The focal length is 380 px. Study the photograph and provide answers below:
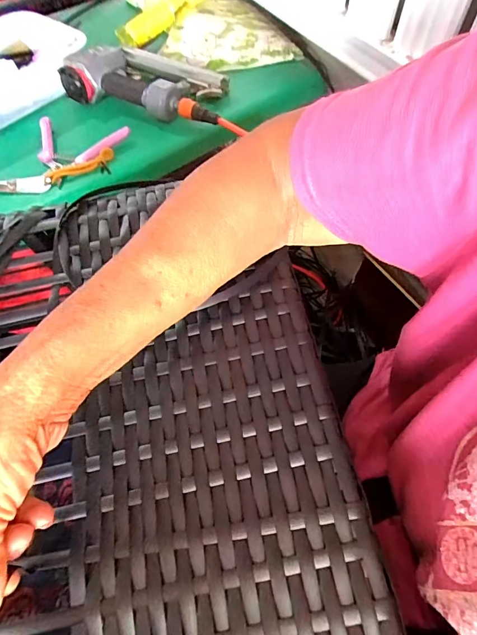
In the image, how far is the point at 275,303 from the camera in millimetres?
295

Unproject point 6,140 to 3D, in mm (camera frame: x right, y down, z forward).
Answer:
(-367, -281, 595)

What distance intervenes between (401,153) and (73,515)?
0.926ft

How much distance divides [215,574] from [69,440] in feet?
0.423

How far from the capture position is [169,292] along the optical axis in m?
0.223

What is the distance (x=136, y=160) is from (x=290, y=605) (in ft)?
1.896

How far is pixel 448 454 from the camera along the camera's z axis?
0.790 feet

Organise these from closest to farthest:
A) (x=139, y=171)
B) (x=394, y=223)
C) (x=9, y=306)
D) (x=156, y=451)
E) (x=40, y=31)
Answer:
(x=394, y=223) → (x=156, y=451) → (x=9, y=306) → (x=139, y=171) → (x=40, y=31)

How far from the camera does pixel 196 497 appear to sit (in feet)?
0.781

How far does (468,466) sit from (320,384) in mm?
96

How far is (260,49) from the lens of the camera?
2.151 feet

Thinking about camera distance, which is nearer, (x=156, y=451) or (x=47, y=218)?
(x=156, y=451)

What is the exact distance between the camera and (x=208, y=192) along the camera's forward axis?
0.236 m

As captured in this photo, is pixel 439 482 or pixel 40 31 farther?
pixel 40 31

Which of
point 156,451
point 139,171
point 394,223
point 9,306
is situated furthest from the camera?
point 139,171

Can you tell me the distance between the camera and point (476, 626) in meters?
0.178

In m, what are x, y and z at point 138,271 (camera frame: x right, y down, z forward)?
(-0.056, -0.026, 0.211)

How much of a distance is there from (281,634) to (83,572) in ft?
0.390

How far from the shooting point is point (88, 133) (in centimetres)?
59.8

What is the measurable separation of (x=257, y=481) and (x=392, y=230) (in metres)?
0.179

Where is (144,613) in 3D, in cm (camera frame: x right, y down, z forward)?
(-5.4, 16.9, 21.5)

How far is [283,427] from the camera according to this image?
25.2 centimetres

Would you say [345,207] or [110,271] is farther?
[345,207]
